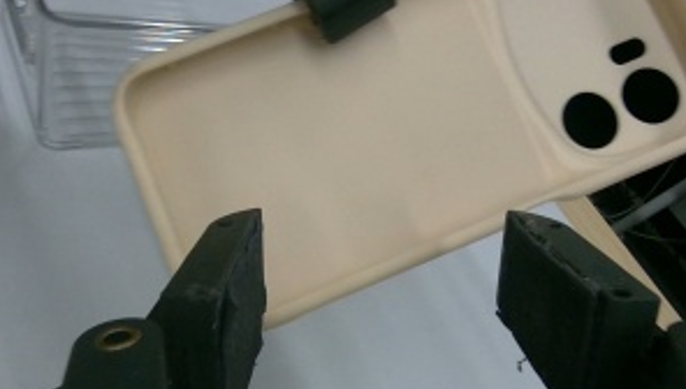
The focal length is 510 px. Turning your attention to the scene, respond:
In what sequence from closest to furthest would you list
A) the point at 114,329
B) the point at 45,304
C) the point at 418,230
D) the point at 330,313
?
the point at 114,329 → the point at 418,230 → the point at 45,304 → the point at 330,313

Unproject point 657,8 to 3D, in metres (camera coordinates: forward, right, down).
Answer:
(0.154, 0.095, -0.056)

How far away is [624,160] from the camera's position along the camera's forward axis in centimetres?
14.6

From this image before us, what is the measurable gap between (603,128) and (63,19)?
19.5cm

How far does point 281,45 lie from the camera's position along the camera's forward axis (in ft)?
0.472

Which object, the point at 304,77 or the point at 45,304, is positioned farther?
the point at 45,304

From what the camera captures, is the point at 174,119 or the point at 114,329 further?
the point at 174,119

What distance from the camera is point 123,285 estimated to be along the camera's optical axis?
0.684 feet

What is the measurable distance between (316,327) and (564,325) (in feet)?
0.575

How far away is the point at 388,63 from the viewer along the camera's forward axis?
14.6 cm

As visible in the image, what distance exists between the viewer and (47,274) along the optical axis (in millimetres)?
197

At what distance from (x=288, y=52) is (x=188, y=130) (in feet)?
0.117

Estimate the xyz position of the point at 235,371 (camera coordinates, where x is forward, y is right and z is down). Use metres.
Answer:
(0.076, -0.016, 0.027)

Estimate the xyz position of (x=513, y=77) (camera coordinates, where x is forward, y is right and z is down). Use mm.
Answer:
(149, 50, -34)

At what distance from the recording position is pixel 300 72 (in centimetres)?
14.3

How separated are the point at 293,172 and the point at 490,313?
8.13 inches

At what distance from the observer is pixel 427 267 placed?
0.300 metres

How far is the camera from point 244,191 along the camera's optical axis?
5.45 inches

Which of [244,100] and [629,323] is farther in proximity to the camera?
[244,100]

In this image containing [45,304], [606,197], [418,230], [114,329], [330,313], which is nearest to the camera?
[114,329]

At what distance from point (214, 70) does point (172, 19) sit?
20.6cm

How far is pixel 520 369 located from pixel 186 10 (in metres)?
0.304

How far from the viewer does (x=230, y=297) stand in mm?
75
